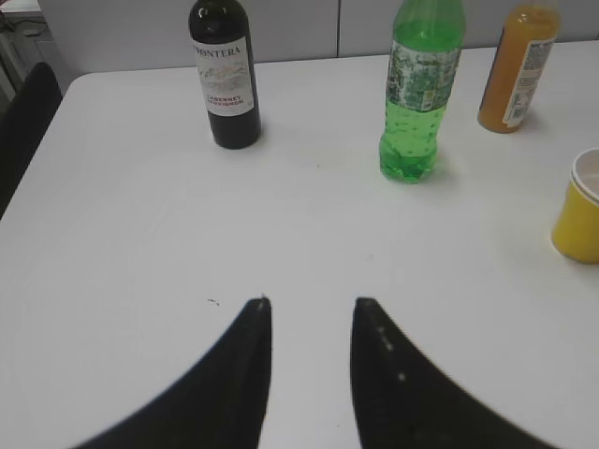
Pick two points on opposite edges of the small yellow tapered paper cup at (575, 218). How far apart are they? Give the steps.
Actual size ≈ 9.6 cm
Edge pixels: (575, 158), (575, 260)
Size in pixels = 260 - 158 = 102 px
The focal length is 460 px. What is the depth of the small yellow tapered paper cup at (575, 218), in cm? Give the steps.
Depth = focal length * actual size / size in pixels = 460 * 9.6 / 102 = 43.3 cm
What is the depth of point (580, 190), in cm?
38.7
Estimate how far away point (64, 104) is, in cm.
62.4
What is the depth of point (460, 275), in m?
0.424
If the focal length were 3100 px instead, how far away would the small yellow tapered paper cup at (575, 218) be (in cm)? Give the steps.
Depth = focal length * actual size / size in pixels = 3100 * 9.6 / 102 = 291.8 cm
